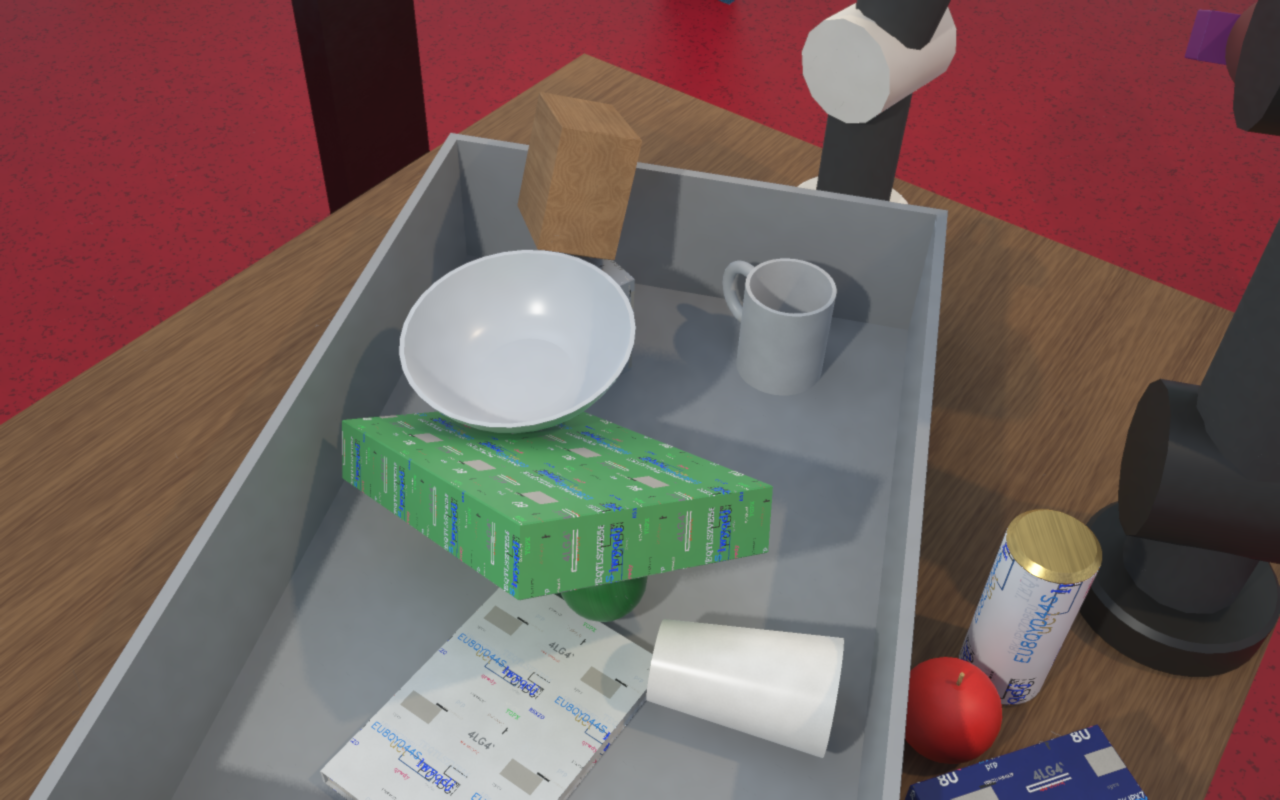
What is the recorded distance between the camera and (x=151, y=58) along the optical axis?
8.972 ft

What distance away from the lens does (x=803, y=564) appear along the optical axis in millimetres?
828

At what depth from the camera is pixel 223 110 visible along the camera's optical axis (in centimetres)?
259.1

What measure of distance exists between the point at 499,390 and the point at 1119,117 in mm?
2278

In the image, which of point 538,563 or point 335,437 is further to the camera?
point 335,437

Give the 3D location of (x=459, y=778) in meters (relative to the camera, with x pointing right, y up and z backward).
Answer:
(-0.103, -0.217, -0.694)

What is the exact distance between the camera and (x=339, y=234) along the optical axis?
1078 mm

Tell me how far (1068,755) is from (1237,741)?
1.116m

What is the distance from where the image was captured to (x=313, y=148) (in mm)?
2499

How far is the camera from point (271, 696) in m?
0.743

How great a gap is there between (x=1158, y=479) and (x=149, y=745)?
1.918 ft

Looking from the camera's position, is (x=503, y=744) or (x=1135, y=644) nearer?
(x=503, y=744)

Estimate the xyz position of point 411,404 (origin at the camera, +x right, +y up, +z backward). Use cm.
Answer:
(-17.5, -0.3, -92.6)

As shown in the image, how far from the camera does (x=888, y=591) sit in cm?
74.9

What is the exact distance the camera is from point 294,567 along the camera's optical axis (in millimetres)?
809

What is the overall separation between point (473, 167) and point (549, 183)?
0.159 m

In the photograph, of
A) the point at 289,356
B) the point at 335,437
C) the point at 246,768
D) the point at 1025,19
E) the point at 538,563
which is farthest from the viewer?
the point at 1025,19
